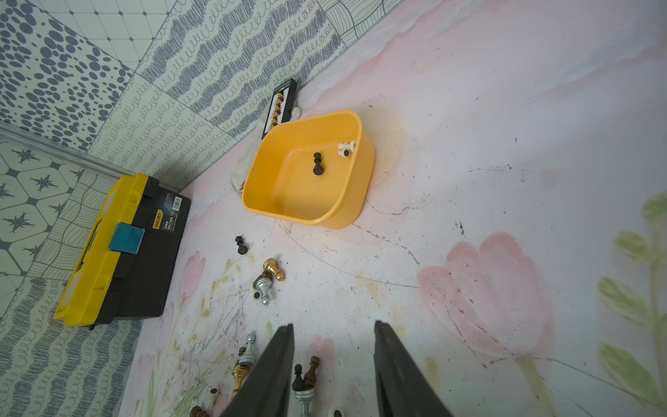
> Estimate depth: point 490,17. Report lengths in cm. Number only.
31.5
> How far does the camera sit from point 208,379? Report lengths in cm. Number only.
41.4
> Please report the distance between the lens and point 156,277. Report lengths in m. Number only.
0.617
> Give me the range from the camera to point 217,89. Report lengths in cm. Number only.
59.6
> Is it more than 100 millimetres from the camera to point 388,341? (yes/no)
no
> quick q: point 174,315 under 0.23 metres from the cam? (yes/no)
no
